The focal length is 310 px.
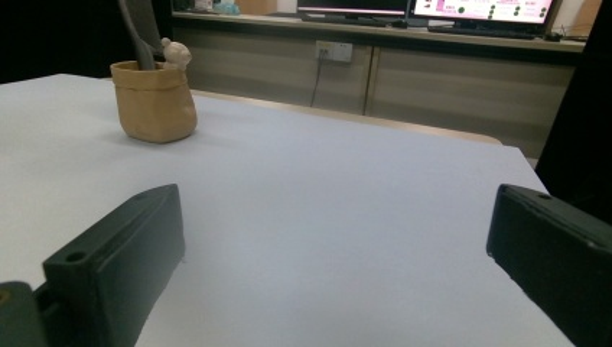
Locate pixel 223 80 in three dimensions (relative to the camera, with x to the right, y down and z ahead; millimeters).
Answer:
(-454, -510, 1725)

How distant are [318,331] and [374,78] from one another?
1424 millimetres

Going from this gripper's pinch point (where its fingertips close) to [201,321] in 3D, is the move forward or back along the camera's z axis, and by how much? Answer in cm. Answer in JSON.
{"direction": "forward", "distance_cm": 4.8}

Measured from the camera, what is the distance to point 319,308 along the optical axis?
0.563 ft

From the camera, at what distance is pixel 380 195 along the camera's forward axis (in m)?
0.275

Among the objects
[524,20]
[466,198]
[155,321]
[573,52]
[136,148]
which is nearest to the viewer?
[155,321]

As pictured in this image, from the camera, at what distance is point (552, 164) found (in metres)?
1.028

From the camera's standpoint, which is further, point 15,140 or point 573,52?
point 573,52

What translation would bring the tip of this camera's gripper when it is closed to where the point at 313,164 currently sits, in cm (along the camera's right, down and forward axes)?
(0.0, -1.6, 20.9)

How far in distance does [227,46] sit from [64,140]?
4.713 ft

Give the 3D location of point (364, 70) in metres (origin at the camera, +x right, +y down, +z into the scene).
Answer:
(0.274, -0.476, 1.453)

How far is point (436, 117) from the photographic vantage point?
142.0cm

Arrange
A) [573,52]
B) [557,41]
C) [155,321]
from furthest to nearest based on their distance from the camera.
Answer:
[557,41] > [573,52] > [155,321]

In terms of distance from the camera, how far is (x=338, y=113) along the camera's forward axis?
543 mm

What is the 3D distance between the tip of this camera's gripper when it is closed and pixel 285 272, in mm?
99

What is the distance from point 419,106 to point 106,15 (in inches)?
49.60

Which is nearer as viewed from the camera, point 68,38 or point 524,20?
point 68,38

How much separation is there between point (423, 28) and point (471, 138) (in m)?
1.209

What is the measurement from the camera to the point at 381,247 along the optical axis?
21.6 cm

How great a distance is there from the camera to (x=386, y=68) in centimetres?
141.4

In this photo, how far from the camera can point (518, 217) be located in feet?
0.264

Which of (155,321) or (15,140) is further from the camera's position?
(15,140)

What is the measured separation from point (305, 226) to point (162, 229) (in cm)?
16.2

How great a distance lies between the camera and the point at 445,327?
6.49 inches

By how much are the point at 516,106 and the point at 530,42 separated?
0.862 ft

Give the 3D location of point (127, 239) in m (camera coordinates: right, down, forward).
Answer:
(-0.035, 0.013, 0.062)

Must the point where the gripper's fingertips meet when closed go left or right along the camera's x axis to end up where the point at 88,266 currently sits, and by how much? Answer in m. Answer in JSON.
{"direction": "left", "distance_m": 0.045}
